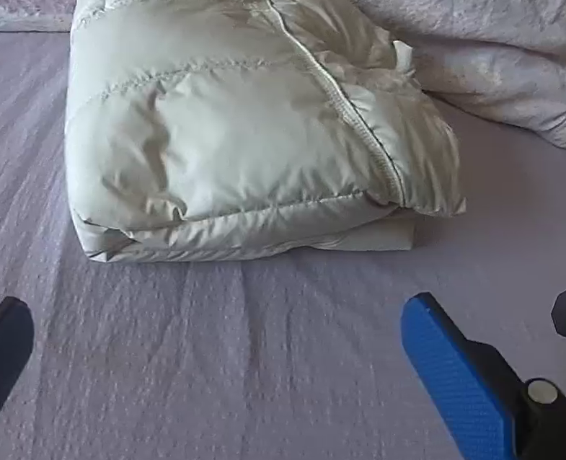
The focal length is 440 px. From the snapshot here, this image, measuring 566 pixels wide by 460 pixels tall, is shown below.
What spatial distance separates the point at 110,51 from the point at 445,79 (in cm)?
47.0

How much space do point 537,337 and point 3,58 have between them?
600 millimetres

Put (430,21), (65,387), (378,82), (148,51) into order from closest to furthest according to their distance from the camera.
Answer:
(65,387), (148,51), (378,82), (430,21)

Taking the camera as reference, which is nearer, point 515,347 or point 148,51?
point 148,51

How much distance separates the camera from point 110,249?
260 mm

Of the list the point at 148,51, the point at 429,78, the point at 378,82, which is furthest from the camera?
the point at 429,78

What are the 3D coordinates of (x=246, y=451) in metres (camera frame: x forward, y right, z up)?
(0.243, -0.018, -0.134)

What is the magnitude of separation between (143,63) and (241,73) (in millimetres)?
63

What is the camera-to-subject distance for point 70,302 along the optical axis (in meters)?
0.25

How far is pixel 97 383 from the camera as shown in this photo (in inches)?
9.16

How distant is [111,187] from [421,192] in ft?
0.67

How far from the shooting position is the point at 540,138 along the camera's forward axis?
2.219 ft

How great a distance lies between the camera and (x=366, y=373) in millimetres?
305

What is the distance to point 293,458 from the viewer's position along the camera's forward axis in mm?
251

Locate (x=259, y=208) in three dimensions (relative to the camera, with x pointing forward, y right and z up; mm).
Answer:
(255, -14, 13)

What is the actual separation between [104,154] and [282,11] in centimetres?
19.4

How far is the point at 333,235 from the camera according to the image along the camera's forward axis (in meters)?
0.32

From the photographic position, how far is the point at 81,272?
268 millimetres

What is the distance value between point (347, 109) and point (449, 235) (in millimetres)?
211

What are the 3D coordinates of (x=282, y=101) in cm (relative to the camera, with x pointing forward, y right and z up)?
(26.1, 0.0, 7.8)

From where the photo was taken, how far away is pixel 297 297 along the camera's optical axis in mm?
321

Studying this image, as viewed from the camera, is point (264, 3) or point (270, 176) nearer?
point (270, 176)

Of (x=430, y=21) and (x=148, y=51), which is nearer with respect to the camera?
(x=148, y=51)
